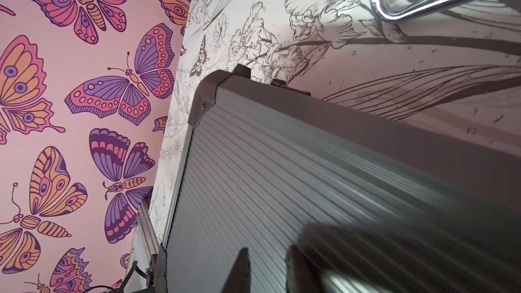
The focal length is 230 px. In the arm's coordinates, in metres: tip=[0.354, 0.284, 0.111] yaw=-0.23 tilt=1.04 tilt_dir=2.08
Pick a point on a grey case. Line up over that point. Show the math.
Grey case: pixel (402, 227)
Spot straight below the gripper: (280, 258)
Gap right in the image ≈ 0.050 m
Gap up in the image ≈ 0.017 m
Image right, in the arm's axes = (cos(yaw), sin(yaw)) = (cos(-0.23), sin(-0.23)) = (0.974, -0.228)
Image up, in the arm's axes = (-sin(yaw), cos(yaw)) = (0.228, 0.974)
Move = gap right × image right + gap up × image up = 0.050 × (0.974, -0.228) + 0.017 × (0.228, 0.974) = (0.053, 0.005) m
New position = tip + move = (0.354, 0.284) + (0.053, 0.005) = (0.407, 0.289) m
Distance to move = √(0.053² + 0.005²) = 0.053 m
Already lined up (within 0.02 m)? 0.053 ≥ 0.02, so no
